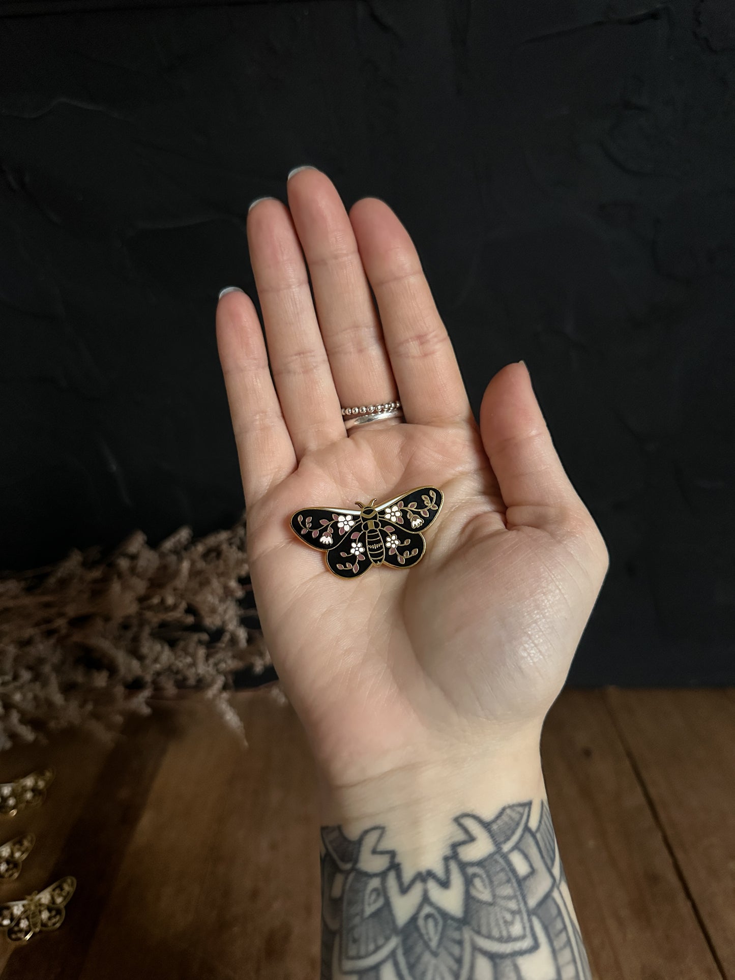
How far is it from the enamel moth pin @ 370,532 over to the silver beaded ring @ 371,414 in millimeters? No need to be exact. 42
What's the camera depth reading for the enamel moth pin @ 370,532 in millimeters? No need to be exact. 268
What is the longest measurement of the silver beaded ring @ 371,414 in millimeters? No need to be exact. 18
